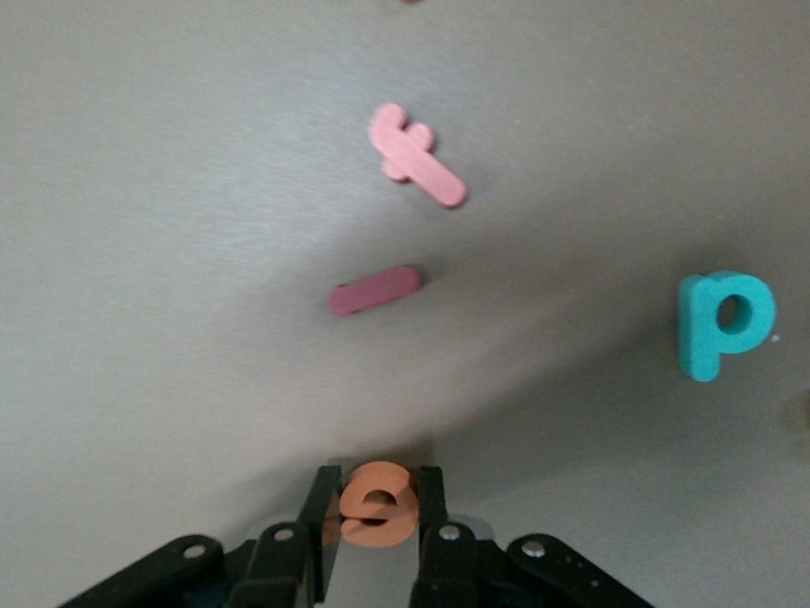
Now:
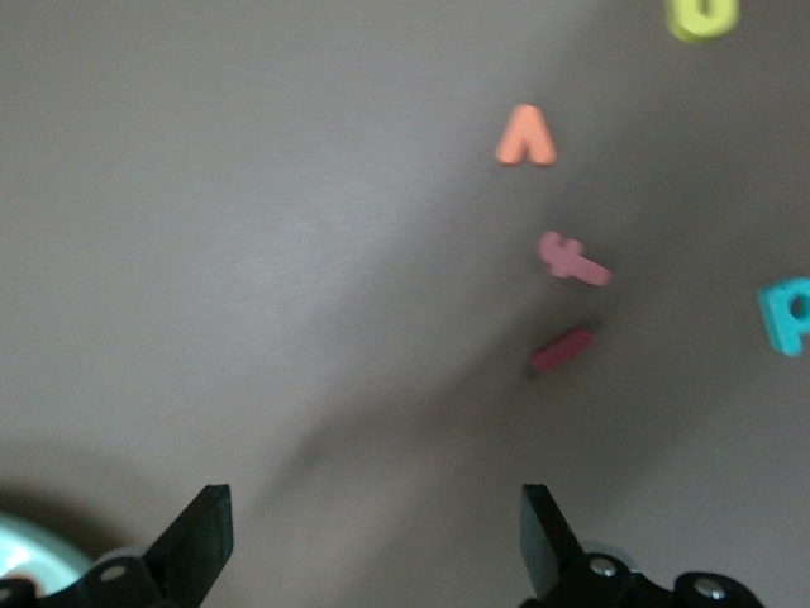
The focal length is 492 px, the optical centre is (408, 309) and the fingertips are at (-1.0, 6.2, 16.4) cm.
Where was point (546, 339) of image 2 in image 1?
[361, 273]
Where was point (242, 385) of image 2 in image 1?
out of view
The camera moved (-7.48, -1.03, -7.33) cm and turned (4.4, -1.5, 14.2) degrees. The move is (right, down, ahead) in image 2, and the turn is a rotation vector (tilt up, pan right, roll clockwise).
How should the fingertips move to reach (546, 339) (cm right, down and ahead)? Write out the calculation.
Match in image 1: (361, 273)
Lens distortion: small
Corrected for the turn = (361, 273) rotated by (-4.4, 1.5, -14.2) degrees = (371, 321)
Disparity in x = 371 − 546 = -175 px
Pixels from centre = 371 − 408 = -37 px
Depth = (focal length × move right − pixels from centre × move ahead) / disparity = (492 × (-7.48) − (-37) × (-7.33)) / (-175) = (-3680.16 − 271.21) / (-175) = -3951.37 / (-175) = 22.6 cm
Right of the camera = (x − centre x) × depth / focal length = (546 − 408) × 22.6 / 492 = 6.3 cm
Down from the camera = (y − centre y) × depth / focal length = (339 − 309) × 22.6 / 492 = 1.4 cm
From the fingertips = (right, down, depth) − fingertips = (6.3, 1.4, 22.6) − (-1.0, 6.2, 16.4) = (7.3, -4.8, 6.2) cm
Is that point where the fingertips would close? no
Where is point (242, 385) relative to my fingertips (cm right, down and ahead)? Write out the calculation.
Match in image 1: out of view, so can't triangulate
Depth ≈ 22.7 cm
Right of the camera = (x − centre x) × depth / focal length = (242 − 408) × 22.7 / 492 = -7.7 cm
Down from the camera = (y − centre y) × depth / focal length = (385 − 309) × 22.7 / 492 = 3.5 cm
From the fingertips = (right, down, depth) − fingertips = (-7.7, 3.5, 22.7) − (-1.0, 6.2, 16.4) = (-6.7, -2.7, 6.3) cm
Is that point where the fingertips would close? no
